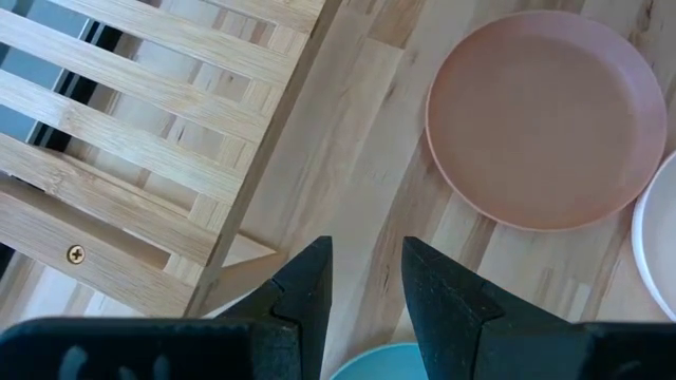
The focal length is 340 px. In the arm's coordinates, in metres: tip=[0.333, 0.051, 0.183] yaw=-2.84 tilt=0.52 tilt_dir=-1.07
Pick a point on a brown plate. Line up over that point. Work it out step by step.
Brown plate: pixel (547, 110)
Going straight down, the gripper lands at: (378, 250)
Gap right in the picture ~ 0.151 m
Gap up in the picture ~ 0.122 m
Picture right, in the arm's axes = (cos(yaw), sin(yaw)) = (cos(-2.84), sin(-2.84)) = (-0.955, -0.297)
Picture up, in the arm's axes = (-sin(yaw), cos(yaw)) = (0.297, -0.955)
Move = gap right * picture right + gap up * picture up = 0.151 * (-0.955, -0.297) + 0.122 * (0.297, -0.955) = (-0.108, -0.161) m
New position = tip + move = (0.333, 0.051) + (-0.108, -0.161) = (0.225, -0.110) m
Length of the move = sqrt((-0.108)**2 + (-0.161)**2) = 0.194 m
Already lined up (within 0.02 m)? 0.194 >= 0.02, so no
